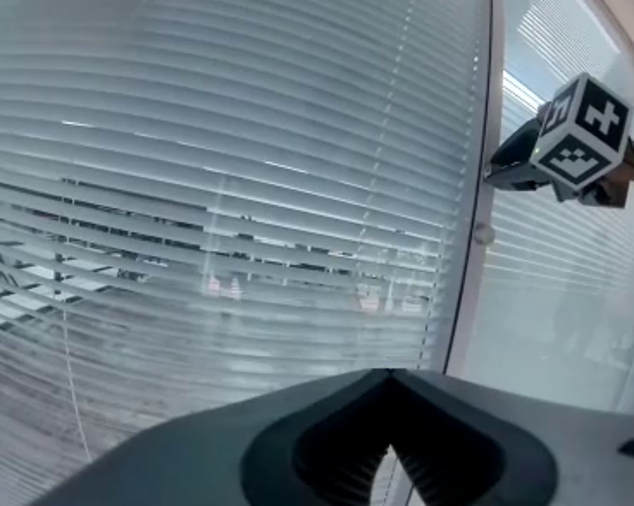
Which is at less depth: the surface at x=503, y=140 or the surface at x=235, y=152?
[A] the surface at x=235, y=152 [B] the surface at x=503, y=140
A
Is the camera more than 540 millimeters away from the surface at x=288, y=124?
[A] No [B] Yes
A
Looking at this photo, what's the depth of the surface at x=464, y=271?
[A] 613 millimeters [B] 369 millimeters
B
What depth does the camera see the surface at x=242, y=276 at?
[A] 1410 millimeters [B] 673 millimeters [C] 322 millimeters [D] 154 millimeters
C
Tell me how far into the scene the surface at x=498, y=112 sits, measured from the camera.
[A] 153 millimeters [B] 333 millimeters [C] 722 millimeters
B
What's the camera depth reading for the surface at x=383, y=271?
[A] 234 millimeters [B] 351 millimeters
B
